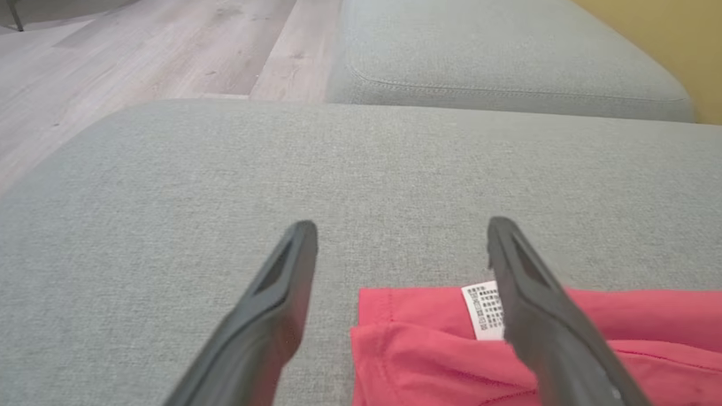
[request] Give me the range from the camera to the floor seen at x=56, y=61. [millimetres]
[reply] 1414
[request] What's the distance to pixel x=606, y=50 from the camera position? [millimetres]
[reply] 670
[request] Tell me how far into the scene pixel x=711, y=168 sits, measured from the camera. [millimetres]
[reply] 348
